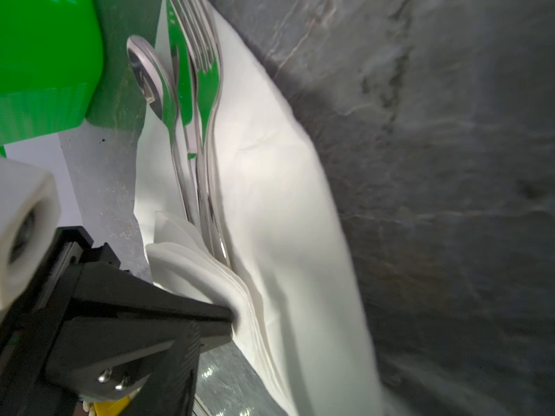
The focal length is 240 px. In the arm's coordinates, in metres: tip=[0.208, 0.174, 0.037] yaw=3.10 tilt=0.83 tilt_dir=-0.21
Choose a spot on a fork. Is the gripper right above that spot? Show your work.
Fork: at (196, 22)
Where the gripper would land: (281, 310)
Offset right in the picture ≈ -0.051 m
Offset up in the picture ≈ 0.113 m
Picture right, in the arm's axes = (cos(yaw), sin(yaw)) = (cos(3.10), sin(3.10)) = (-0.999, 0.042)
Picture up, in the arm's axes = (-sin(yaw), cos(yaw)) = (-0.042, -0.999)
Move = offset right × picture right + offset up × picture up = -0.051 × (-0.999, 0.042) + 0.113 × (-0.042, -0.999) = (0.046, -0.115) m
New position = tip + move = (0.208, 0.174) + (0.046, -0.115) = (0.254, 0.059) m
Distance to move = √(0.046² + (-0.115)²) = 0.124 m
Lined up (within 0.02 m)? 0.124 ≥ 0.02, so no
